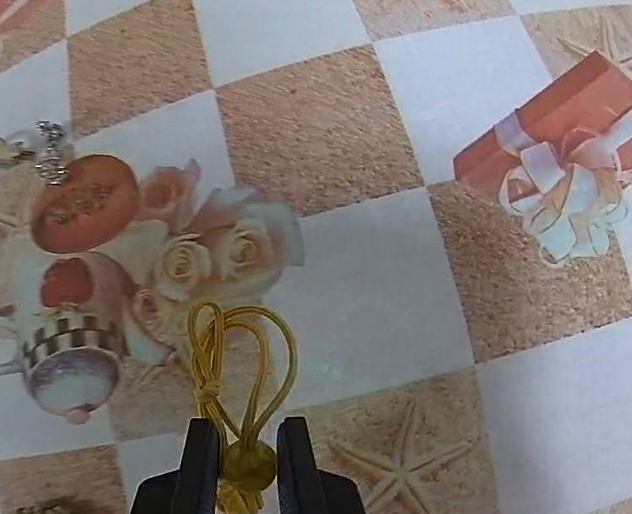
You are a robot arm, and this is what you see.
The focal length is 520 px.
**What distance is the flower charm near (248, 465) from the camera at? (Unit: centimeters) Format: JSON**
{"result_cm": 11.7}

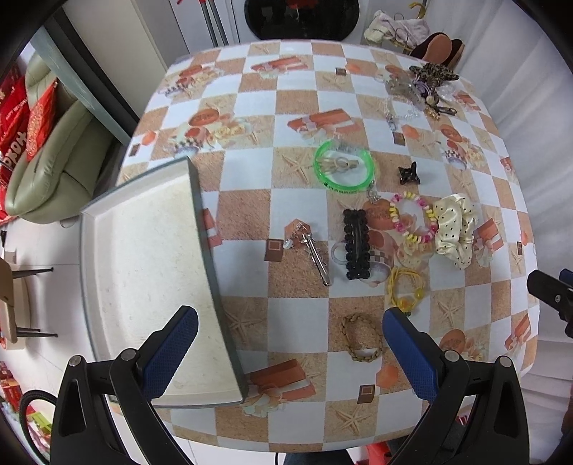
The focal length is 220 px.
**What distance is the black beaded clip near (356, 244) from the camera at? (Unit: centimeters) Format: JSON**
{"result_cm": 23.9}

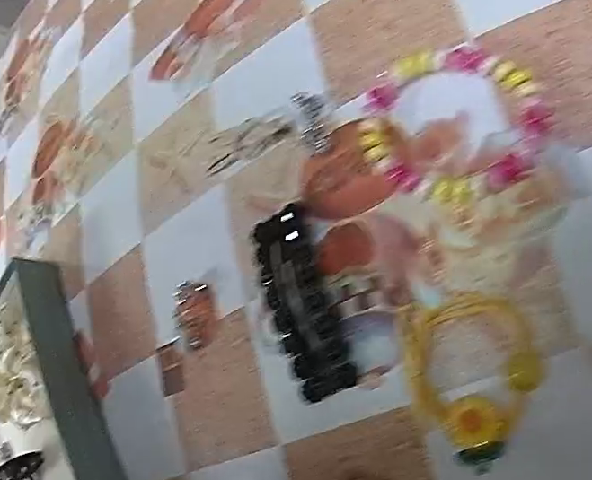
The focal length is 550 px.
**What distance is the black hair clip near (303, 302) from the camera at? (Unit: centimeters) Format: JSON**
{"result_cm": 21.8}

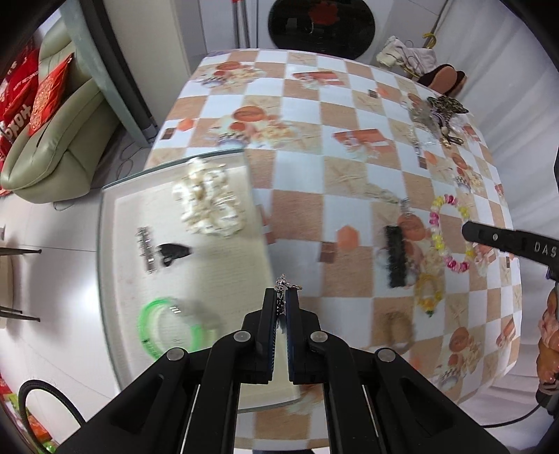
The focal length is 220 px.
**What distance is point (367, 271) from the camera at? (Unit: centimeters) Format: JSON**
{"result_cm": 25.0}

